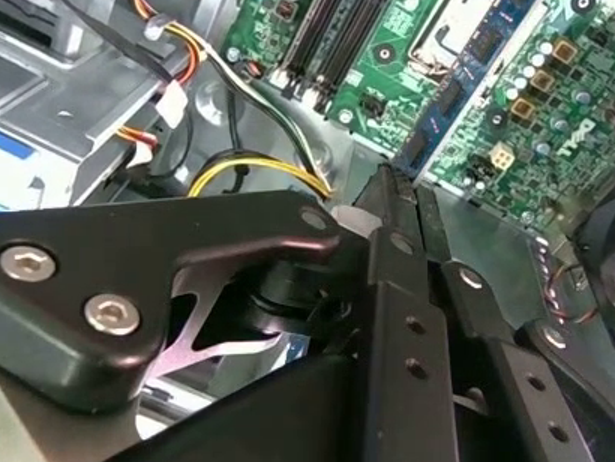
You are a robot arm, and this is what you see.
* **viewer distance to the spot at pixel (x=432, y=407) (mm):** 78
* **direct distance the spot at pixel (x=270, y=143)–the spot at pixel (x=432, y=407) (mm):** 310
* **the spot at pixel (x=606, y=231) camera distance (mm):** 290
